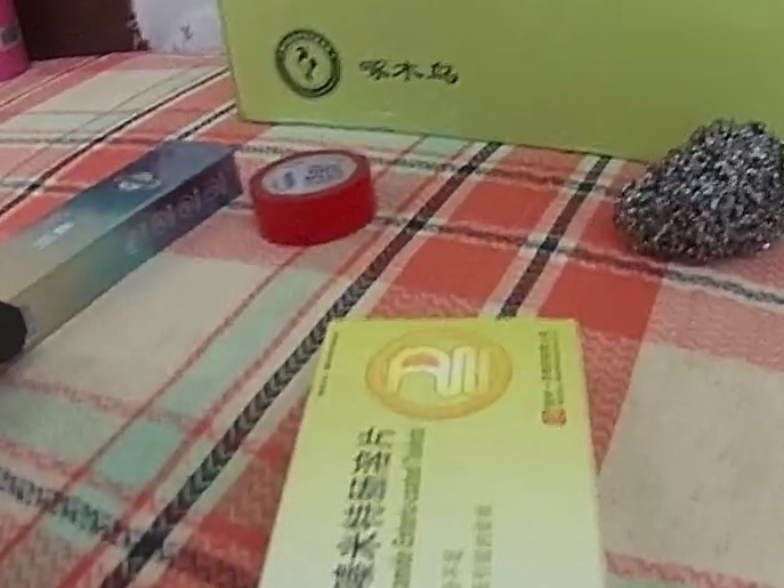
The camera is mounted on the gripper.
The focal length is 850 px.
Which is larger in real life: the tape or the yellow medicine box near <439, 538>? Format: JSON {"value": "yellow medicine box"}
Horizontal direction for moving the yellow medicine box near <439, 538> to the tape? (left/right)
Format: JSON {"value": "left"}
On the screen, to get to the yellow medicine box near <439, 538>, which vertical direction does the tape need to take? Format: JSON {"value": "down"}
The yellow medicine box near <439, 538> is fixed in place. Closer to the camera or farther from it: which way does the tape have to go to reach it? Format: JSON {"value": "closer"}
